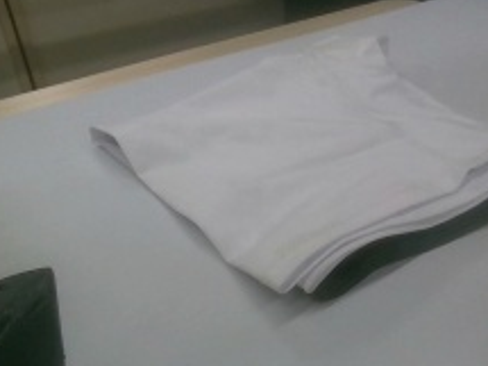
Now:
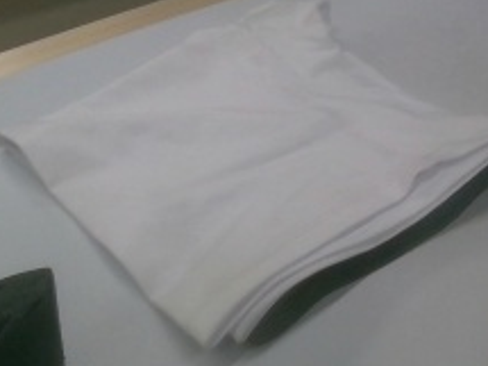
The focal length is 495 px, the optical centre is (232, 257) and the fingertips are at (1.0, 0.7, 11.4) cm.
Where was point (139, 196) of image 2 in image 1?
[217, 182]
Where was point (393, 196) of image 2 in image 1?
[447, 187]
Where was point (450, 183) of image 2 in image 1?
out of view
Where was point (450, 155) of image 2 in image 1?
out of view
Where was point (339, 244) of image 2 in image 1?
[398, 220]
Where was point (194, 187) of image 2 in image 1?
[266, 176]
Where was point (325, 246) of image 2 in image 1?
[386, 220]
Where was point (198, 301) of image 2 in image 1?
[271, 259]
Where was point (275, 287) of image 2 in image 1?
[342, 247]
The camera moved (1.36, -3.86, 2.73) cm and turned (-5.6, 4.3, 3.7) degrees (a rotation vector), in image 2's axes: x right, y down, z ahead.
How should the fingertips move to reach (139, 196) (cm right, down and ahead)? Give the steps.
Match in image 1: (217, 182)
Lens distortion: small
With the camera's turn undone = (217, 182) rotated by (5.6, -4.3, -3.7) degrees = (172, 133)
Disparity in y = 133 - 196 = -63 px
Pixels from centre = 133 - 257 = -124 px
Depth = (focal length × move down - pixels from centre × move ahead) / disparity = (495 × (-3.86) - (-124) × 2.73) / (-63) = (-1910.7 - (-338.52)) / (-63) = -1572.18 / (-63) = 25.0 cm
Right of the camera = (x - centre x) × depth / focal length = (139 - 232) × 25.0 / 495 = -4.7 cm
Down from the camera = (y - centre y) × depth / focal length = (196 - 257) × 25.0 / 495 = -3.1 cm
Offset = (right, down, depth) - fingertips = (-4.7, -3.1, 25.0) - (1.0, 0.7, 11.4) = (-5.7, -3.8, 13.6) cm
If I closed now, would that point be between the fingertips? no
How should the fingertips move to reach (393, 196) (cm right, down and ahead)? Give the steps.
Match in image 1: (447, 187)
Lens distortion: small
With the camera's turn undone = (447, 187) rotated by (5.6, -4.3, -3.7) degrees = (402, 127)
Disparity in y = 127 - 196 = -69 px
Pixels from centre = 127 - 257 = -130 px
Depth = (focal length × move down - pixels from centre × move ahead) / disparity = (495 × (-3.86) - (-130) × 2.73) / (-69) = (-1910.7 - (-354.9)) / (-69) = -1555.8 / (-69) = 22.5 cm
Right of the camera = (x - centre x) × depth / focal length = (393 - 232) × 22.5 / 495 = 7.3 cm
Down from the camera = (y - centre y) × depth / focal length = (196 - 257) × 22.5 / 495 = -2.8 cm
Offset = (right, down, depth) - fingertips = (7.3, -2.8, 22.5) - (1.0, 0.7, 11.4) = (6.3, -3.5, 11.1) cm
If I closed now, would that point be between the fingertips? no
